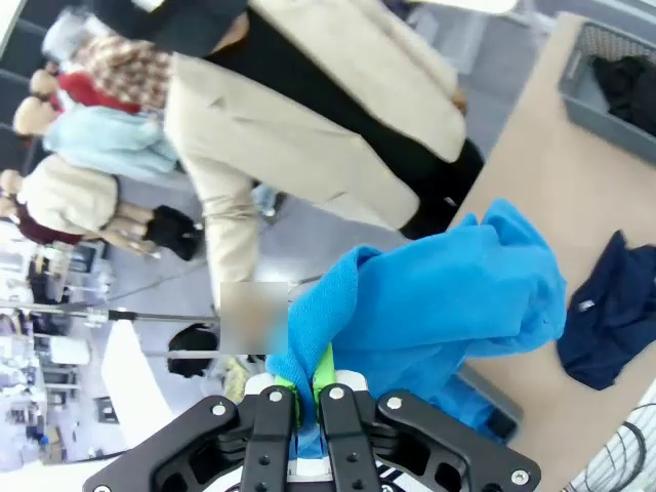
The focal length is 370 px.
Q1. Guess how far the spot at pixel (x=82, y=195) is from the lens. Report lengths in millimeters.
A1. The depth is 2141 millimeters.

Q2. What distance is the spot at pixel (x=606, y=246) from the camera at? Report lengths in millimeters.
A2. About 613 millimeters from the camera.

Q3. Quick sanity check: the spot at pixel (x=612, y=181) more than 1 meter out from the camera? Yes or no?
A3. No.

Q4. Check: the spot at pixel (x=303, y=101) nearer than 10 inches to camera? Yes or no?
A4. No.

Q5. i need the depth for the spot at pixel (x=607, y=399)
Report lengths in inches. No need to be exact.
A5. Roughly 22 inches from the viewpoint.

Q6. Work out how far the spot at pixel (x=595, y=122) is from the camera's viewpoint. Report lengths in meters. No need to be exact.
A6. It's about 0.60 meters away.

